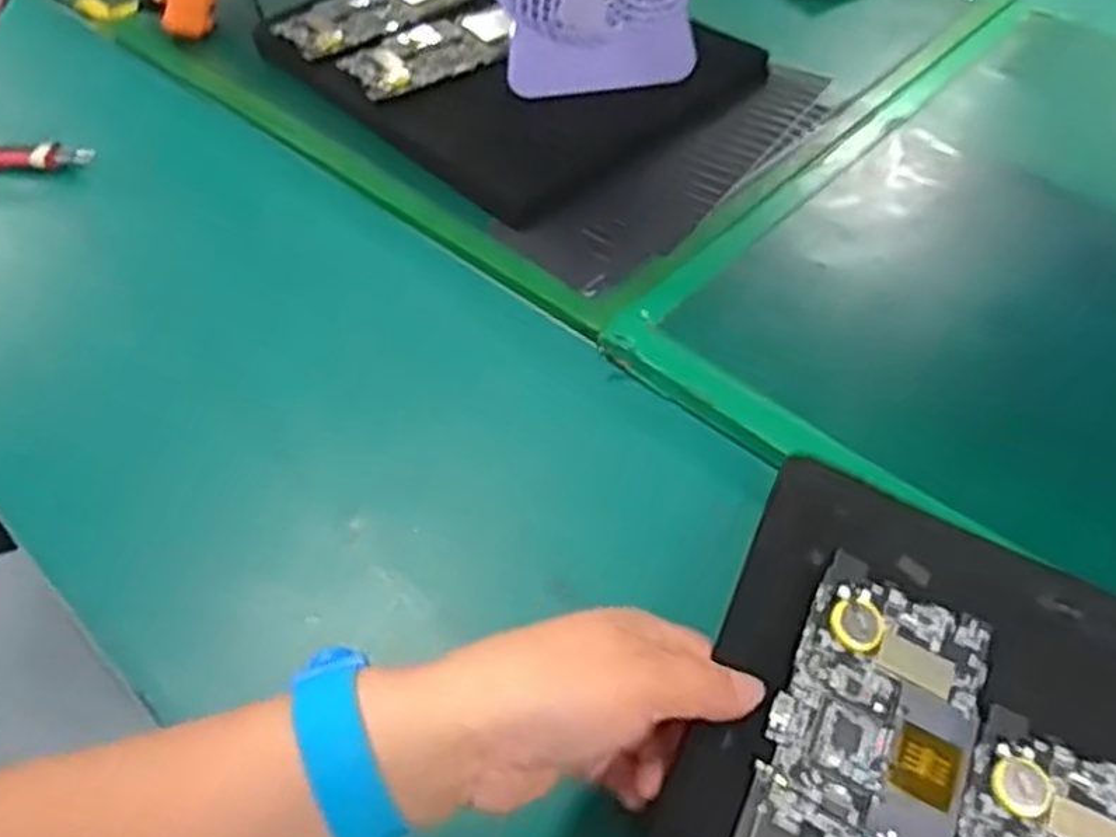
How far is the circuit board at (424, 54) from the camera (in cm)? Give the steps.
Edges: (353, 81), (512, 24)
Physical size ≈ 13.1 cm
Apparent size = √((512 − 353)² + (81 − 24)²) = 169 px
Focal length ≈ 960 px
Depth = focal length × physical size ÷ apparent size = 960 × 13.1 ÷ 169 = 74.4 cm
